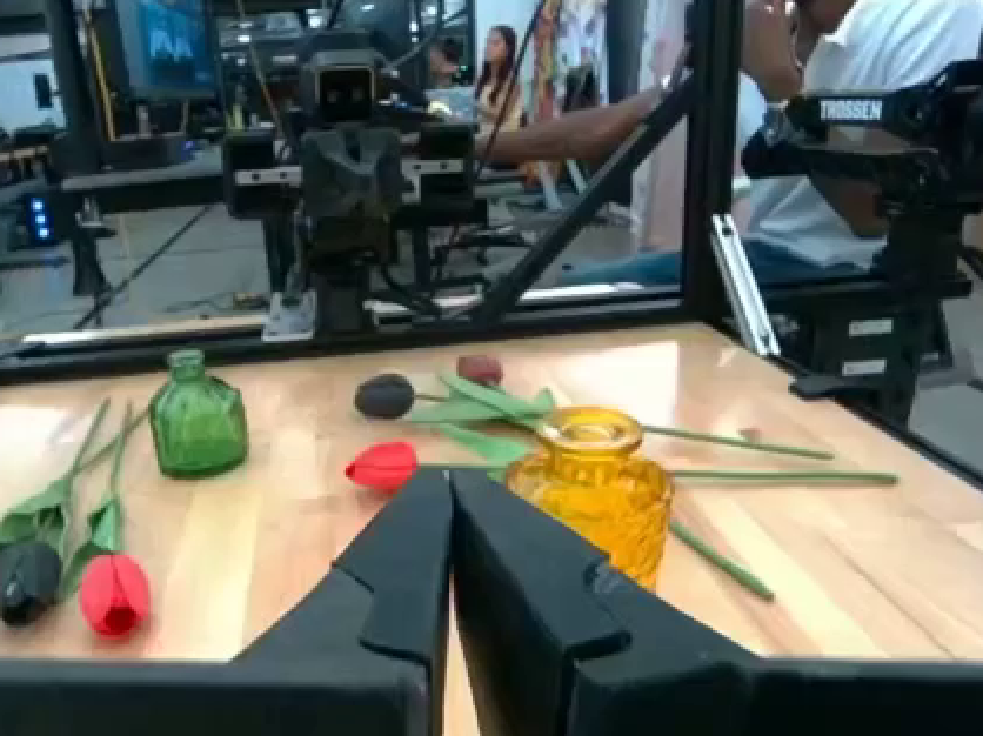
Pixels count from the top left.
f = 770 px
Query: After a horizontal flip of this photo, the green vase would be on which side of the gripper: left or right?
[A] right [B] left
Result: [A]
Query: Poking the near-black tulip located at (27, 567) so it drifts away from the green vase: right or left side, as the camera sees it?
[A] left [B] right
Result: [B]
